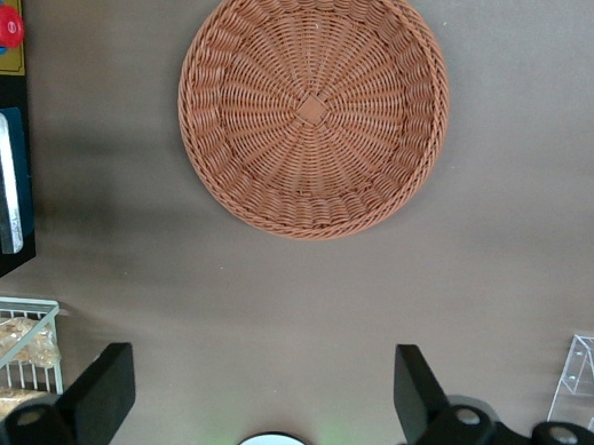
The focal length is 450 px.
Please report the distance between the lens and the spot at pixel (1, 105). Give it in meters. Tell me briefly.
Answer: I'd say 0.475 m.
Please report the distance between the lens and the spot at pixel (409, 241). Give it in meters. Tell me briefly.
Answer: I'd say 0.581 m.
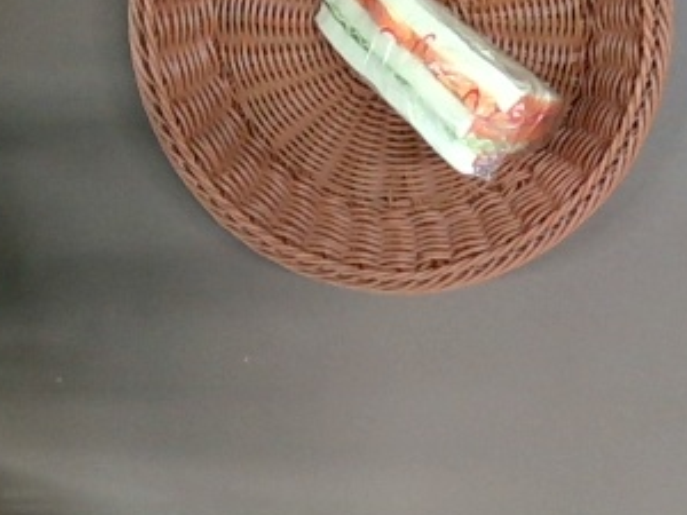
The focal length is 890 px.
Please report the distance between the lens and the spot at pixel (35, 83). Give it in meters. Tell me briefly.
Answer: I'd say 0.566 m.
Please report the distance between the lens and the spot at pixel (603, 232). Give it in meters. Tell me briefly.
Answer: I'd say 0.555 m.
